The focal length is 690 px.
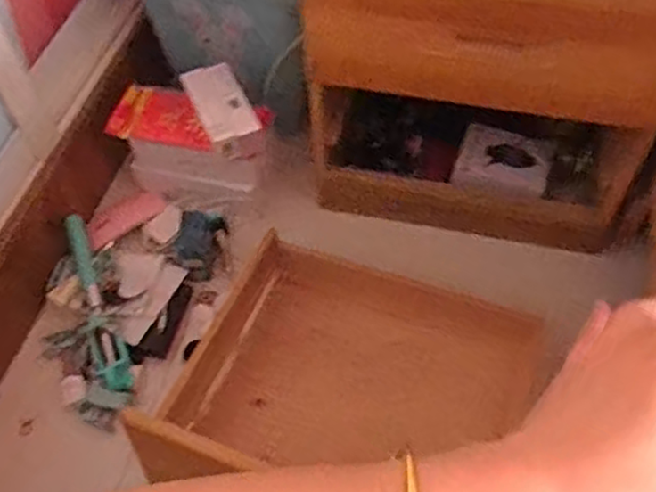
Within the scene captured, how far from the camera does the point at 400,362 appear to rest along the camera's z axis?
935 millimetres

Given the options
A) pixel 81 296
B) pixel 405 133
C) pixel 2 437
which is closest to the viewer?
pixel 2 437

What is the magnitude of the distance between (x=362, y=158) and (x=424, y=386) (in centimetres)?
34.2

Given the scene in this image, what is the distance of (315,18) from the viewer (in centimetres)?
70.0

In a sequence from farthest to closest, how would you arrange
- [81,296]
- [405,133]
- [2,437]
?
[405,133] → [81,296] → [2,437]

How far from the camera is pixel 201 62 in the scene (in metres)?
0.954

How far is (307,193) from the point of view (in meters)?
0.970

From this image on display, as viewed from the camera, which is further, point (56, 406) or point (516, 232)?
point (516, 232)

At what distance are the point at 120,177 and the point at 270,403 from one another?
404 mm

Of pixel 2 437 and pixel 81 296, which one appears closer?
pixel 2 437

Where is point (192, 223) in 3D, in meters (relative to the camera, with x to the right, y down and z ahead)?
(-0.179, -0.030, 0.915)

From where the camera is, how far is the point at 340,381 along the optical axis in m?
0.919

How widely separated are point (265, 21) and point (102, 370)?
0.478 metres

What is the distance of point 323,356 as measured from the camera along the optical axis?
2.996ft

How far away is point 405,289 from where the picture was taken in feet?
3.053

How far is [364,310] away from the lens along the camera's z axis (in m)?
0.923

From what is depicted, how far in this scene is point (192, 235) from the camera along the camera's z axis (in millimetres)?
913

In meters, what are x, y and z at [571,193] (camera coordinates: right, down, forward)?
(0.341, -0.073, 0.965)

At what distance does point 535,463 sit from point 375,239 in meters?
0.724

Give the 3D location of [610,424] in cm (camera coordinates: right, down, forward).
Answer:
(12.0, 7.6, 29.3)

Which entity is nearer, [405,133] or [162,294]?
[162,294]

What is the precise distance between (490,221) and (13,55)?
64.2cm

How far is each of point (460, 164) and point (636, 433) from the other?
0.677 meters
